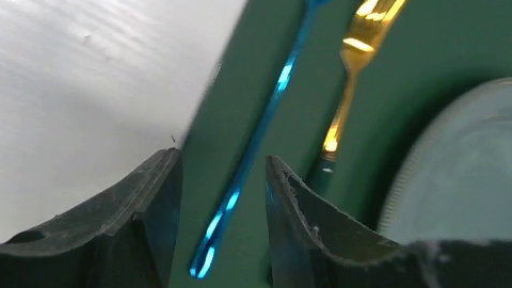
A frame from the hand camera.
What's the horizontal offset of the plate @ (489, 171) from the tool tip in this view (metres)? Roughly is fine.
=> 0.19 right
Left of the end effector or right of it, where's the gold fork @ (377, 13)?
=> right
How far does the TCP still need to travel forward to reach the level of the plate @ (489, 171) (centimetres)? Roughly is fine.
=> 8
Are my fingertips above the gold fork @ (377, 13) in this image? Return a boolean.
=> False
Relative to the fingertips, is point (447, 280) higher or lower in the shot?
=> Lower
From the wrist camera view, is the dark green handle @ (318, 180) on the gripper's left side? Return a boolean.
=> False
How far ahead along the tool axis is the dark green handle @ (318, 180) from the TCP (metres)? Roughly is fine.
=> 0.04
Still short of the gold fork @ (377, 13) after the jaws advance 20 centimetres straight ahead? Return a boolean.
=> False
